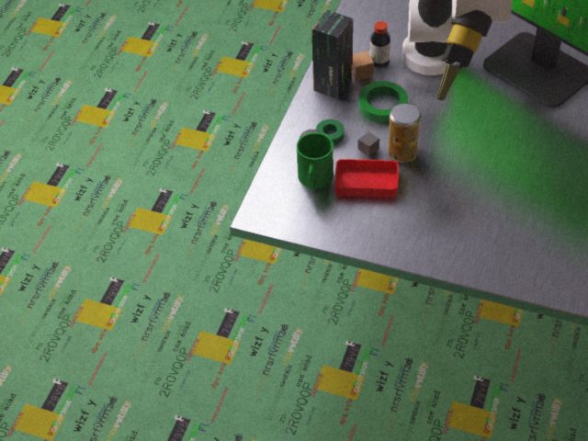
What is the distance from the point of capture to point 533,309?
207.8cm

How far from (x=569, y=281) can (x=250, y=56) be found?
1732 mm

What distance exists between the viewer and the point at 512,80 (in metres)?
2.450

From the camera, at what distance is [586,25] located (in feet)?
7.489

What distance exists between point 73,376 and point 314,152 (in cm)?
95.9

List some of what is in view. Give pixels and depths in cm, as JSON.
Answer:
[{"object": "tray", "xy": [366, 177], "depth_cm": 228.3}, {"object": "bottle", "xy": [380, 45], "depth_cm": 245.1}]

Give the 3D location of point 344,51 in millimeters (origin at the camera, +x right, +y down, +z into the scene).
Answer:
(114, -378, 2369)

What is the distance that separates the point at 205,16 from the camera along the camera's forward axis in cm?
367.2

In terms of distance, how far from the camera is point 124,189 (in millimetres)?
3176

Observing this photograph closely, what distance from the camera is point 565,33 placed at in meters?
2.343

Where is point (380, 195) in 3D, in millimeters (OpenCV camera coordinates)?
(185, -54, 2246)

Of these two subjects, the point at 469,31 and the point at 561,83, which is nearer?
the point at 469,31

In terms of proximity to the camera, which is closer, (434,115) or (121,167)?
(434,115)

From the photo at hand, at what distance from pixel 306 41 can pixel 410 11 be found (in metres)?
1.188

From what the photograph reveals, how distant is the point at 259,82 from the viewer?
3.454 m

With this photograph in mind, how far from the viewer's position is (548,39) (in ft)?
7.896

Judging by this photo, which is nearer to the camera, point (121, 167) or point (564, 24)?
point (564, 24)

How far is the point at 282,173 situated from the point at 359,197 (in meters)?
0.182
